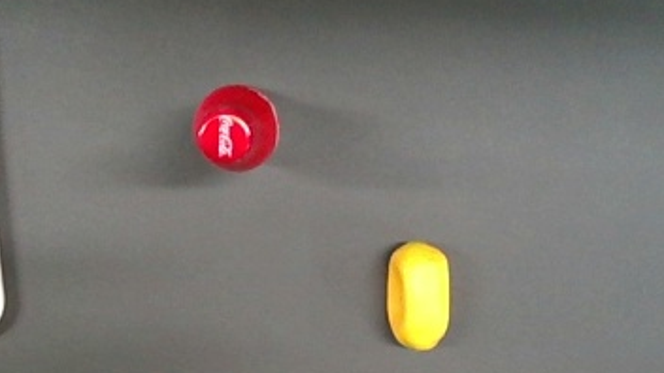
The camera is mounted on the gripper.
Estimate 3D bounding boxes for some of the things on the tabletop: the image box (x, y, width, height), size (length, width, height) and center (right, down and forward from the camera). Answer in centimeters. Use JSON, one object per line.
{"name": "red bottle cap", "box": [192, 85, 87, 86], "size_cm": [4.4, 4.1, 18.3], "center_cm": [-5.5, -3.8, 45.5]}
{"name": "yellow plastic object", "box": [387, 241, 64, 109], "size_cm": [7.6, 4.3, 4.5], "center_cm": [6.4, 7.9, 54.6]}

